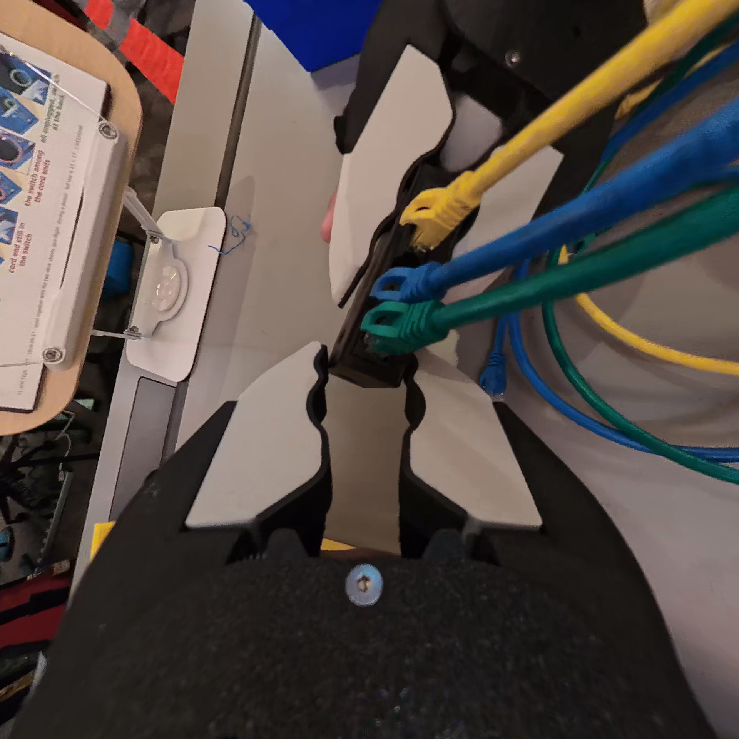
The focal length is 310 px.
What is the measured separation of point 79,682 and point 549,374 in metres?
0.226

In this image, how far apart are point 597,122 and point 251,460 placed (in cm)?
16.7

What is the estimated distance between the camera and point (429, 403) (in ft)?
0.302

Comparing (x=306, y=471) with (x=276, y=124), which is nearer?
(x=306, y=471)

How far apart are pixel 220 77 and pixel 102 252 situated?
0.334 m

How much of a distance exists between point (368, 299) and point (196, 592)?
0.089 metres

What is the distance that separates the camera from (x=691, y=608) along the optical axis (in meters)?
0.159

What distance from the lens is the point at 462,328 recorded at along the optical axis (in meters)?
0.231

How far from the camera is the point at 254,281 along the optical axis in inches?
13.68

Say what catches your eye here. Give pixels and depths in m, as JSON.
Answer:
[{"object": "white table", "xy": [280, 140], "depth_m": 0.353}, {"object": "blue plug", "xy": [404, 281], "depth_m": 0.093}, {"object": "black switch", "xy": [367, 370], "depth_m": 0.108}, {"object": "yellow plug", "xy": [435, 213], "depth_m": 0.094}, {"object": "wooden instruction board", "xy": [59, 199], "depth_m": 0.254}, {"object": "green plug", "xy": [400, 326], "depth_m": 0.087}]

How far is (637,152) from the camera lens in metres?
0.194

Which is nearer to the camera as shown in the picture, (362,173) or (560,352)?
(362,173)

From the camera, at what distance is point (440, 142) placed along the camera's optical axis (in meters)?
0.115

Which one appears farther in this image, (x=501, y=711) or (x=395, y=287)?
(x=395, y=287)

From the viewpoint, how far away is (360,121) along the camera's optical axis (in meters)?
0.112

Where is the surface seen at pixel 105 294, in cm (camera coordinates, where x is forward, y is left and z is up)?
(188.8, 160.7, 45.8)

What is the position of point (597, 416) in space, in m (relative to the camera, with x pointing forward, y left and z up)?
(0.186, -0.137, -0.028)

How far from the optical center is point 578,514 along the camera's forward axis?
63 mm
